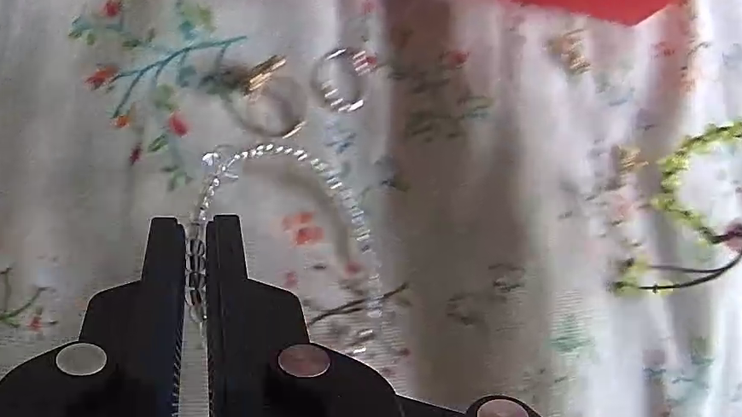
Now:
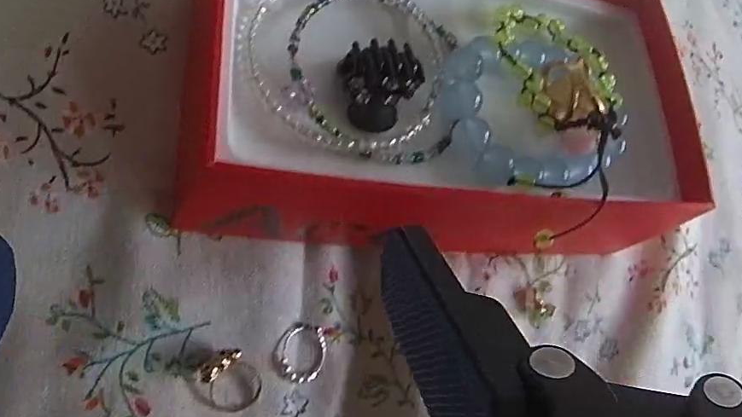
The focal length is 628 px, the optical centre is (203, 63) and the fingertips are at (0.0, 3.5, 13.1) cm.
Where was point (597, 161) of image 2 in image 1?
out of view
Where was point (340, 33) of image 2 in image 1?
out of view
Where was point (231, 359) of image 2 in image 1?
[271, 70]
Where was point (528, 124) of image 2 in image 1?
out of view
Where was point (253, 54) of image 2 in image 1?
out of view
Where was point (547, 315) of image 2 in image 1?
[581, 71]
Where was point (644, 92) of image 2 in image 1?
out of view
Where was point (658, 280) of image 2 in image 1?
[683, 60]
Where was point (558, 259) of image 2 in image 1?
[586, 20]
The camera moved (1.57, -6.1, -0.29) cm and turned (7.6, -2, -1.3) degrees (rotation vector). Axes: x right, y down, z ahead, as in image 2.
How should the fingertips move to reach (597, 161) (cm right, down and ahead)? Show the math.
Match in image 1: out of view, so can't triangulate
Depth ≈ 16.0 cm
Right of the camera ≈ 11.8 cm
Down from the camera ≈ 2.9 cm
From the fingertips = (right, down, depth) − fingertips = (11.8, 2.9, 16.0) − (0.0, 3.5, 13.1) = (11.8, -0.6, 2.9) cm
Is that point where the fingertips would close? no
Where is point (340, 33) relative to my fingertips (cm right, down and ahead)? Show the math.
Match in image 1: out of view, so can't triangulate
Depth ≈ 19.0 cm
Right of the camera = (x − centre x) × depth ÷ focal length = (340 − 203) × 19.0 ÷ 628 = 4.1 cm
Down from the camera = (y − centre y) × depth ÷ focal length = (33 − 63) × 19.0 ÷ 628 = -0.9 cm
From the fingertips = (right, down, depth) − fingertips = (4.1, -0.9, 19.0) − (0.0, 3.5, 13.1) = (4.1, -4.4, 5.9) cm
Is that point where the fingertips would close? no
